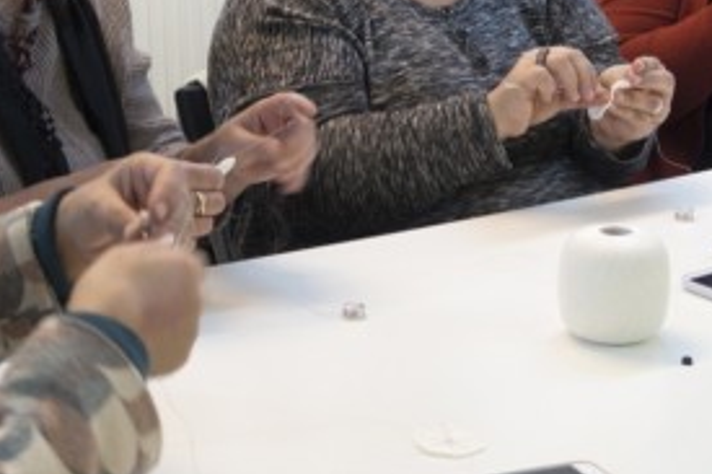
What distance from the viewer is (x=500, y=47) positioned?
226cm

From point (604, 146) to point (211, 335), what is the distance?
0.69m

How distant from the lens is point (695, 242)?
1893 millimetres

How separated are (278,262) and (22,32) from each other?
379mm

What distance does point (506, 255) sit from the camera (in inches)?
73.4

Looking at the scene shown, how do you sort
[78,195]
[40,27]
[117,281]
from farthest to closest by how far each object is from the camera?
[40,27] → [78,195] → [117,281]

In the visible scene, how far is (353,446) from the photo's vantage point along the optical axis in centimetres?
142

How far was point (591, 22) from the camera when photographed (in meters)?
2.34

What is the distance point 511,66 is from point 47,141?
2.03 feet

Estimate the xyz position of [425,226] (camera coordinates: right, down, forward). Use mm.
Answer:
(78, -12, 2077)

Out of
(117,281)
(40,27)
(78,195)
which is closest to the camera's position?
(117,281)

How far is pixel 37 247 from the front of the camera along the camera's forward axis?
143 centimetres

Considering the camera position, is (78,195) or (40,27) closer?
(78,195)

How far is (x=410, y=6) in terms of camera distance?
2.19 metres

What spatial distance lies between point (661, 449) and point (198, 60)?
2.48 metres

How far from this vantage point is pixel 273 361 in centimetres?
159

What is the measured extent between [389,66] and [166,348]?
109 centimetres

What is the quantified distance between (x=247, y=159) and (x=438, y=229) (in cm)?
24

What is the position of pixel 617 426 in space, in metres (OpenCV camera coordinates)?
(0.20, 0.15, 1.45)

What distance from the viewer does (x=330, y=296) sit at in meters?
1.75

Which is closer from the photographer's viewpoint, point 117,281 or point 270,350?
point 117,281

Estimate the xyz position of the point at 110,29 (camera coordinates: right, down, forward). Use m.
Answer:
(-0.28, -0.23, 2.07)

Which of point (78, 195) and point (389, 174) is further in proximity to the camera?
point (389, 174)
